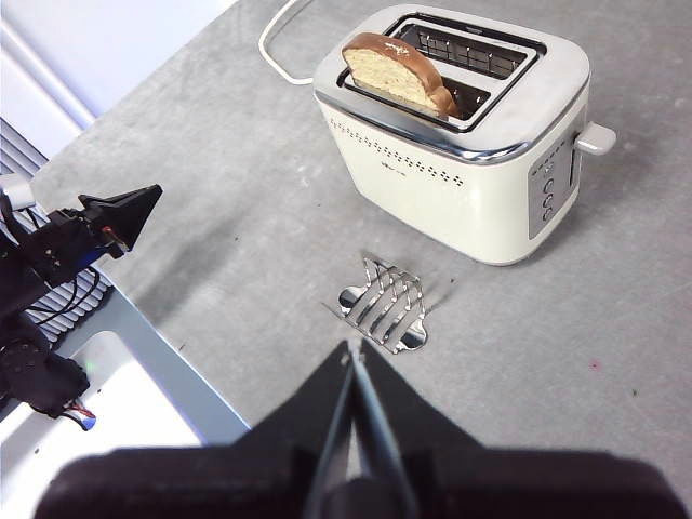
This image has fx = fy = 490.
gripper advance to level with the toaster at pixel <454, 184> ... 31 centimetres
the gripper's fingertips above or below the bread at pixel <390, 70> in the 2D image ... below
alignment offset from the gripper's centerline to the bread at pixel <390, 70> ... 3 centimetres right, 7 centimetres up
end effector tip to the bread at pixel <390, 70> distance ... 34 centimetres
